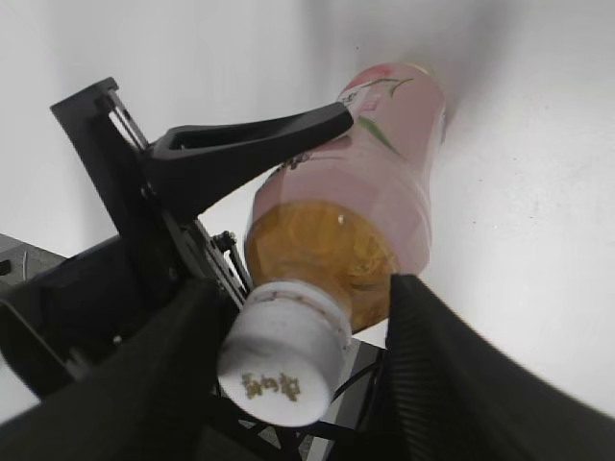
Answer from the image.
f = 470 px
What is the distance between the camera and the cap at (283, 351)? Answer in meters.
0.106m
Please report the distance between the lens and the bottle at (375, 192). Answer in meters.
0.147m
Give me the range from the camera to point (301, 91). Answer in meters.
0.322m
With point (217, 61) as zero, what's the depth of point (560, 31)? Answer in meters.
-0.101m
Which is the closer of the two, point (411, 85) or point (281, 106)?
point (411, 85)
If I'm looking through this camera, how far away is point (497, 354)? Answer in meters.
0.083m
